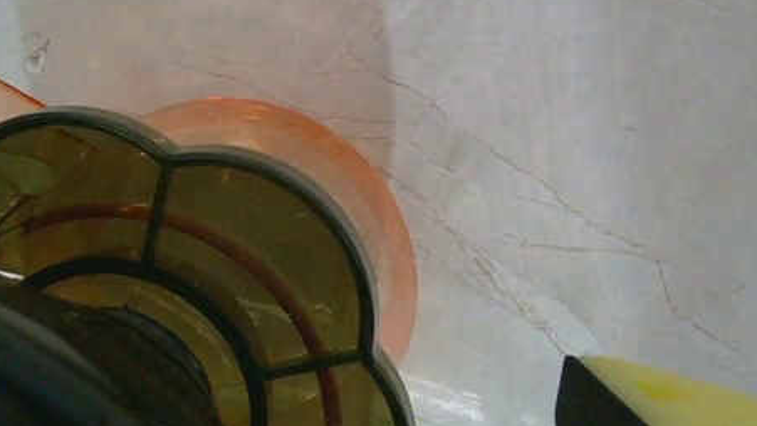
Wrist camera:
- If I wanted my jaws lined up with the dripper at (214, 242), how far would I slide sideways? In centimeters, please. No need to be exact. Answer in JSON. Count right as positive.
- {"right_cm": -2}
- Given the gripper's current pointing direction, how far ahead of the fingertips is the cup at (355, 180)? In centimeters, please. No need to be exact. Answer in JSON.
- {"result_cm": 10}
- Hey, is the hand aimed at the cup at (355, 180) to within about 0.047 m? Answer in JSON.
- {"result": true}
